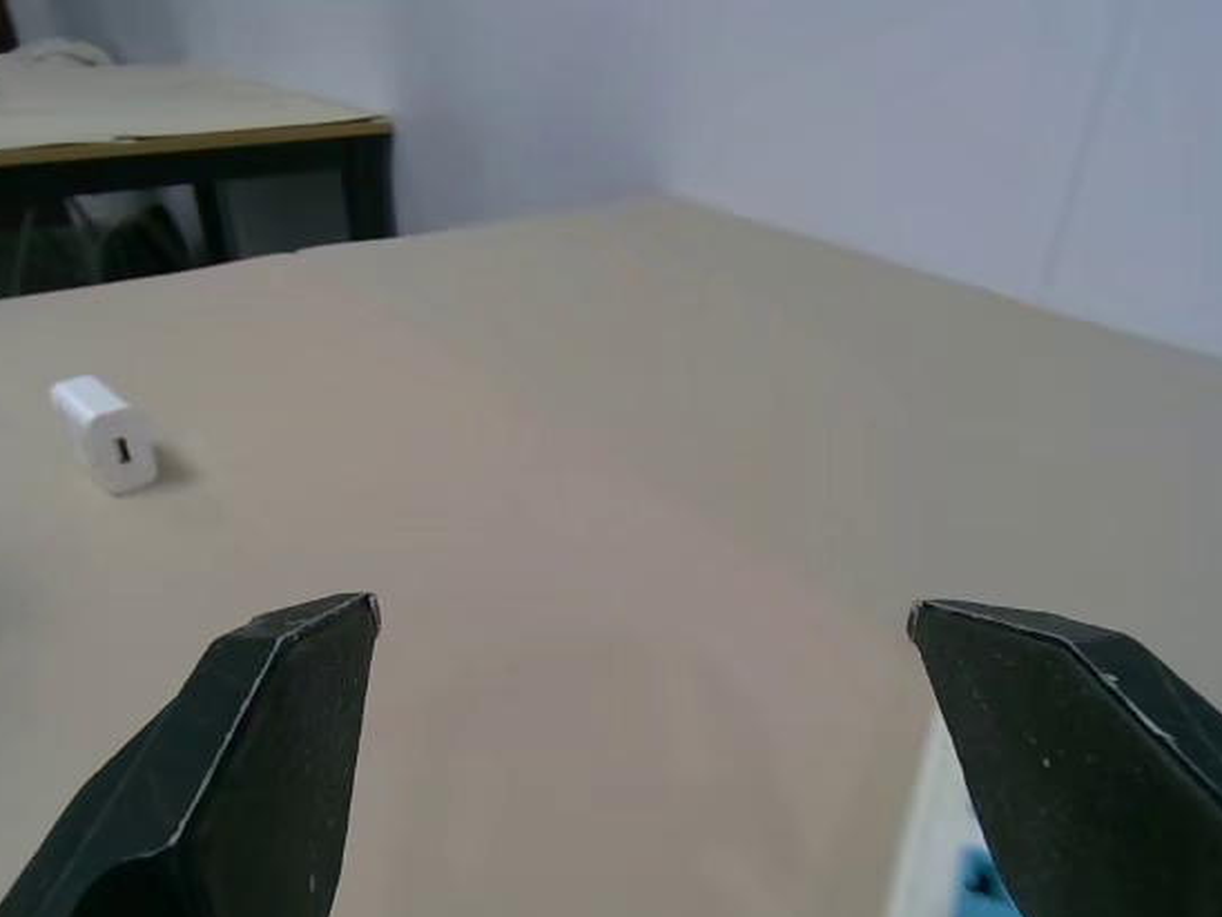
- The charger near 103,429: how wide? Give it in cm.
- 2.9 cm.
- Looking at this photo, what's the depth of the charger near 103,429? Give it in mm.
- 360 mm.
